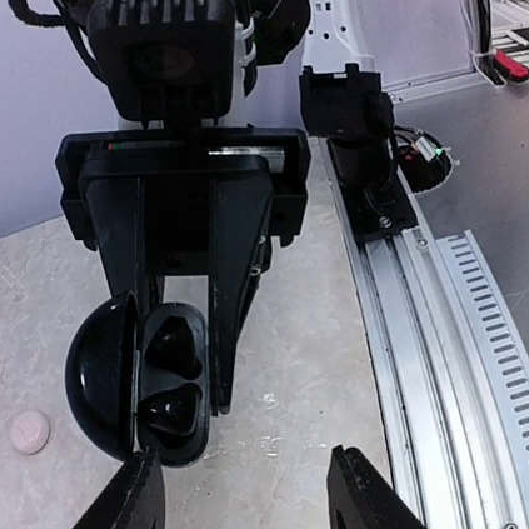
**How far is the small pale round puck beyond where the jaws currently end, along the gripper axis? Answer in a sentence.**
To be level with the small pale round puck, the gripper must still advance 21.5 centimeters.

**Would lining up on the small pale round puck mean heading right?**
no

